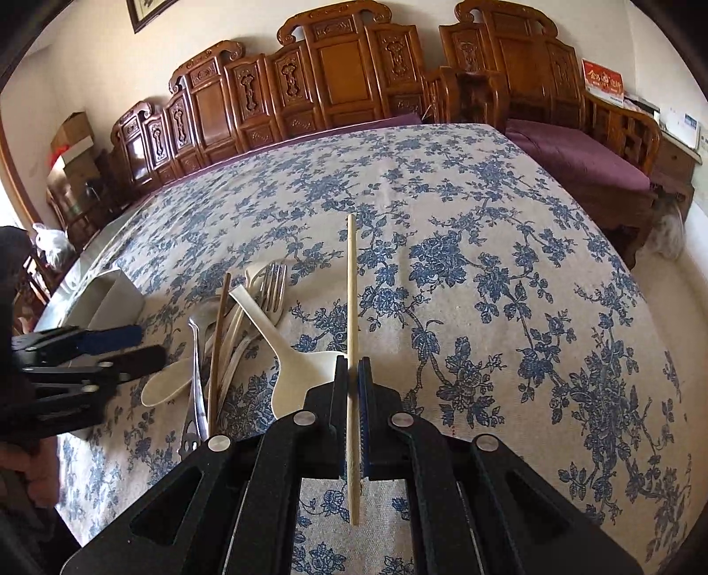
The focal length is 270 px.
Looking at the surface at 185,165 and the floral tablecloth at pixel 487,248, the camera sits closer to the floral tablecloth at pixel 487,248.
Along the camera's viewing axis, the surface at 196,187 is 54 centimeters out.
From the surface at 185,165 to the floral tablecloth at pixel 487,248 it is 165 centimeters.
In camera coordinates, the surface at 168,392 has a depth of 16 centimeters.
